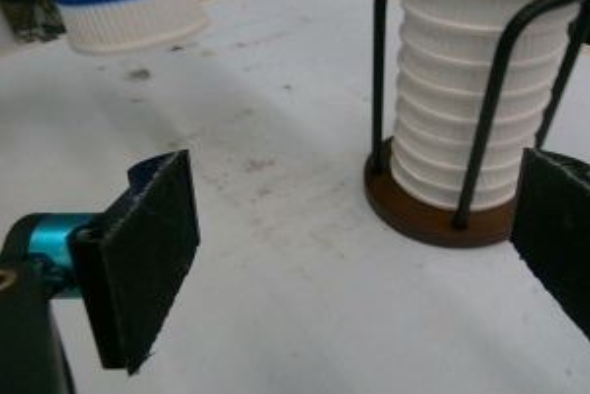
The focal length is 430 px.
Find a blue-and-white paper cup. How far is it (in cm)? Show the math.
Pixel: (130, 4)
Endpoints: (59, 7), (201, 7)
Apparent size = 201 - 59 = 142 px
Real size ≈ 6.8 cm
Depth = focal length · real size / apparent size = 430 · 6.8 / 142 = 20.6 cm
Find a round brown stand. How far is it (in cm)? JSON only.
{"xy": [423, 223], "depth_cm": 23.3}
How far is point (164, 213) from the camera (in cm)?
9.2
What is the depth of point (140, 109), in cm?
37.1
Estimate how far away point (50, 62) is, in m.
0.462
